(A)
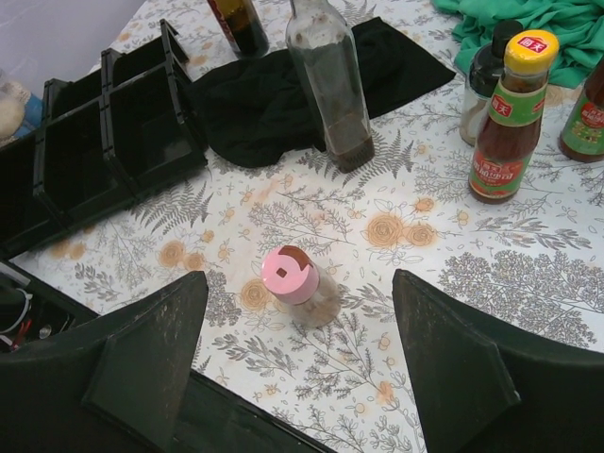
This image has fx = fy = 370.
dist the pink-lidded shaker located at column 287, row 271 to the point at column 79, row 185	471 millimeters
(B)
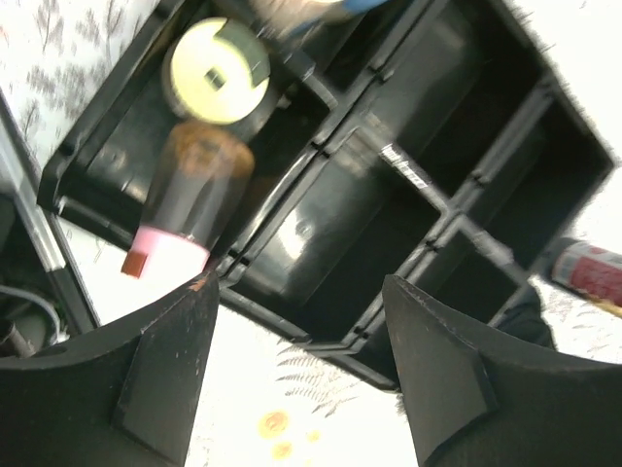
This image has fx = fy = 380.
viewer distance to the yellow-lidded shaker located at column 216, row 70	186 millimeters
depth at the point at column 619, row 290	373 millimeters
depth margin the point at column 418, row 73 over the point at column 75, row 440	277 millimeters
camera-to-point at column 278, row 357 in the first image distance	408 millimeters
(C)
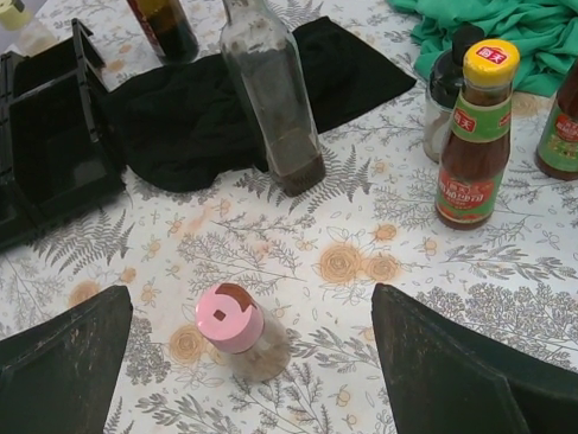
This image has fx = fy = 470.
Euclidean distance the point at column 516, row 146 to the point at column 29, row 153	579 millimeters
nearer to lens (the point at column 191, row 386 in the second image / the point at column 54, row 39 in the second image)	The point at column 191, row 386 in the second image
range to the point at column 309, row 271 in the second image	362 millimeters
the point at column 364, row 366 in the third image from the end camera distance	379 millimeters
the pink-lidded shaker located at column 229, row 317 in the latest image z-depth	346 millimeters
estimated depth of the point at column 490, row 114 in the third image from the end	319 millimeters
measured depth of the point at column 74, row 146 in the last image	635 millimeters
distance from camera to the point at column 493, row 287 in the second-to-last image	363 millimeters
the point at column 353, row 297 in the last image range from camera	448 millimeters
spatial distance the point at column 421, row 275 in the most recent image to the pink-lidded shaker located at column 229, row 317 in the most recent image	196 millimeters
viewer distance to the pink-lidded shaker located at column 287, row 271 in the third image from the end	331 millimeters
